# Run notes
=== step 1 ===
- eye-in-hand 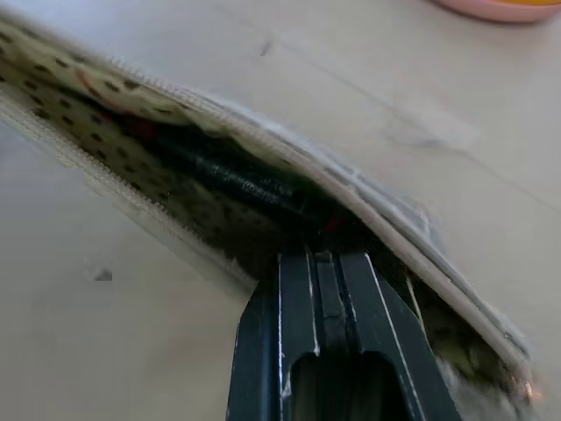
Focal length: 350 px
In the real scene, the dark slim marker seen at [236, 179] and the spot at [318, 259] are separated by 4.2 centimeters, point to point.
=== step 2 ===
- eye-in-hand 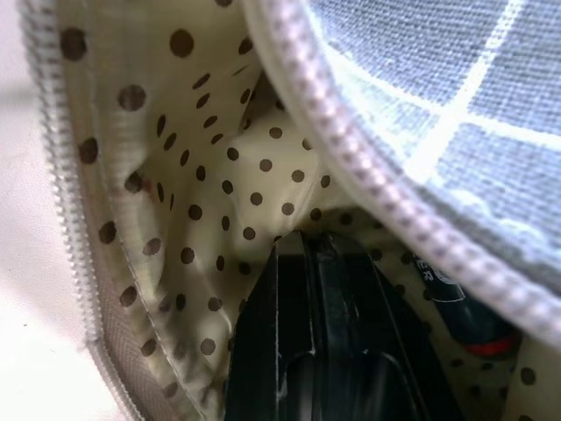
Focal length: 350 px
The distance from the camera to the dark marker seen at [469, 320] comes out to 8.2 centimeters.
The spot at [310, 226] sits 9.4 centimeters from the camera.
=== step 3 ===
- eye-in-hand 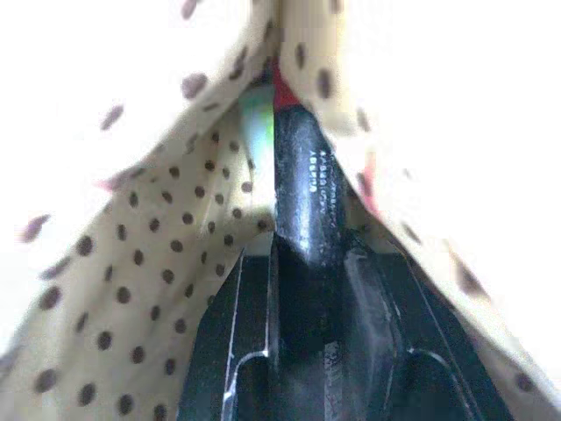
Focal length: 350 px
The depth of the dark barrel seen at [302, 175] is 8.2 centimeters.
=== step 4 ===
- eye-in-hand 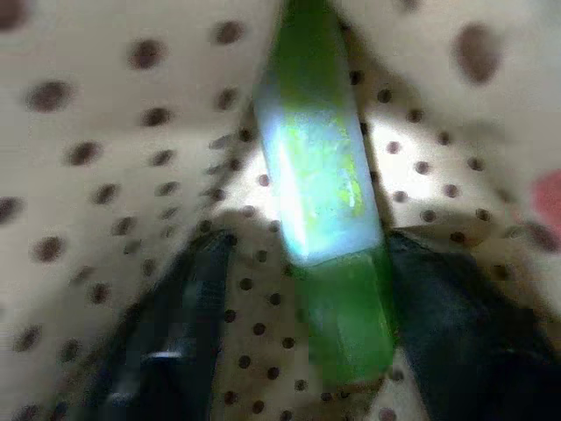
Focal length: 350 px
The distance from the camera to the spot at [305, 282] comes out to 9.5 centimeters.
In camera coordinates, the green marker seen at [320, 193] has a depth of 8.9 centimeters.
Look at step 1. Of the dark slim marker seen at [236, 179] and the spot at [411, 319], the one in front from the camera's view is the spot at [411, 319].
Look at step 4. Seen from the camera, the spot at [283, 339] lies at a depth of 10.7 centimeters.
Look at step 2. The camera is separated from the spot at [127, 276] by 6.1 centimeters.
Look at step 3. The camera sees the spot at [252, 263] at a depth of 7.6 centimeters.
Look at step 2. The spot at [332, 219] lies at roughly 9.4 centimeters from the camera.
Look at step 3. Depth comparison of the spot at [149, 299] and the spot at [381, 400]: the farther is the spot at [149, 299].
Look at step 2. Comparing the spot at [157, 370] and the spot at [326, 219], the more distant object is the spot at [326, 219].
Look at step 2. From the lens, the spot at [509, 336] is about 8.1 centimeters away.
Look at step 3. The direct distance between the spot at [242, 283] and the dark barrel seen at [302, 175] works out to 2.9 centimeters.
